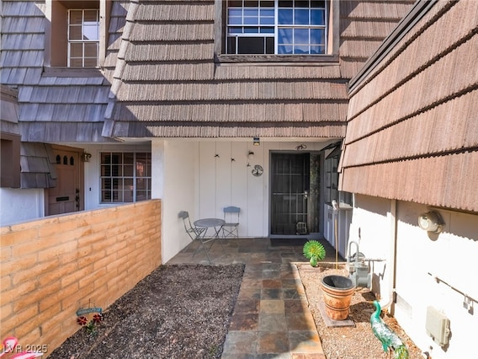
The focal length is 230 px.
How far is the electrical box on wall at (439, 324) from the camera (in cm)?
190.4
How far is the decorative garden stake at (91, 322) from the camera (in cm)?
246.0
